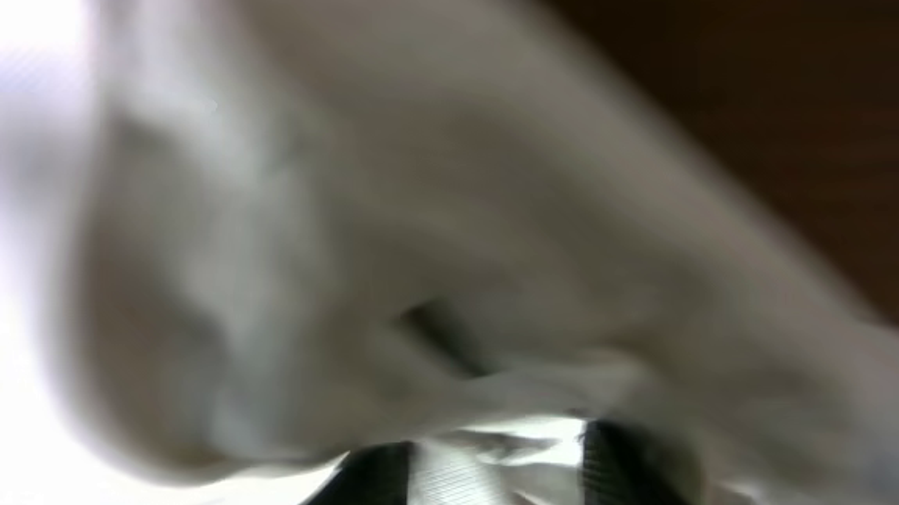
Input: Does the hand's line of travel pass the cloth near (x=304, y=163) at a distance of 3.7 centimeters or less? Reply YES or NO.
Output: NO
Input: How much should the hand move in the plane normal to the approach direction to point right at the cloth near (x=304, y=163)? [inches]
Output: left 1.3 inches / up 2.1 inches
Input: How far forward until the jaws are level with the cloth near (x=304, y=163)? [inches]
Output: 0.5 inches
